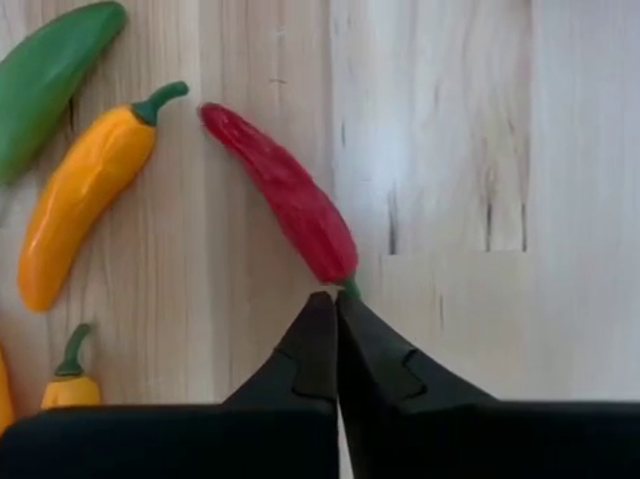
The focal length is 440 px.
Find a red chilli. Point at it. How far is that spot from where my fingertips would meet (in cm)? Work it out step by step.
Where the fingertips would meet: at (332, 314), depth: about 10.9 cm
Red chilli: at (314, 226), depth: about 10.5 cm
Ahead = object depth - fingertip depth = 10.5 - 10.9 = -0.4 cm
Right of the fingertips: about -0.5 cm
Down from the fingertips: about -2.2 cm
Total distance = sqrt(ahead^2 + right^2 + down^2) = sqrt((-0.4)^2 + (-0.5)^2 + (-2.2)^2) = 2.3 cm
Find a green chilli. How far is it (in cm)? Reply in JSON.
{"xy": [10, 121], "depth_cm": 10.0}
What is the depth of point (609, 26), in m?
0.12
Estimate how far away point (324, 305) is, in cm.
9.7
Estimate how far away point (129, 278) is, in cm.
11.5
